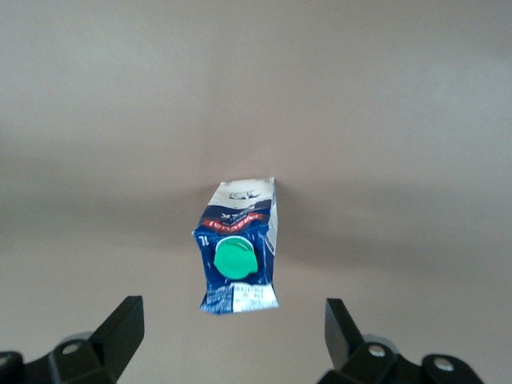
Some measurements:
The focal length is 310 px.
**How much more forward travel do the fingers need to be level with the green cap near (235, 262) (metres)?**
0.081 metres

